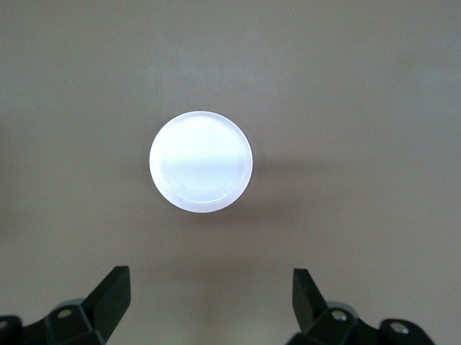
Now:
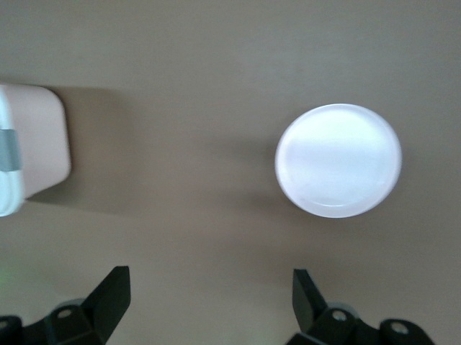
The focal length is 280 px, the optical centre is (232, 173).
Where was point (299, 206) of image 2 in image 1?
[179, 206]
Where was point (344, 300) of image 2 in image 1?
[233, 285]
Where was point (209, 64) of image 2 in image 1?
[73, 82]
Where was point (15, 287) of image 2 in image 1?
out of view
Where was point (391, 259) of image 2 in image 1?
[264, 240]
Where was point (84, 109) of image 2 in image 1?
out of view
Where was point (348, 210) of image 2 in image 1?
[220, 204]
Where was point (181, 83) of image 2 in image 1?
[47, 102]
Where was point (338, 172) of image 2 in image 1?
[207, 171]
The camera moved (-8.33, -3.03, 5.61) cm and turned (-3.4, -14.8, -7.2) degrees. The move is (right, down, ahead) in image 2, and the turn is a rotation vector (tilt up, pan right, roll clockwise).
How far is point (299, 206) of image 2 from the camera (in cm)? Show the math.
In image 1: (179, 206)
Lens distortion: small
Without the rotation = (179, 206) rotated by (3.4, 14.8, 7.2) degrees = (249, 187)
Shift in x = 249 − 299 = -50 px
Pixels from centre = 249 − 232 = 17 px
Depth = (focal length × move right − pixels from centre × move ahead) / shift = (280 × (-8.33) − 17 × 5.61) / (-50) = (-2332.4 − 95.37) / (-50) = -2427.77 / (-50) = 48.6 cm
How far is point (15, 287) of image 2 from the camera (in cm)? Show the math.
In image 1: out of view, so can't triangulate
Estimated depth ≈ 72.5 cm
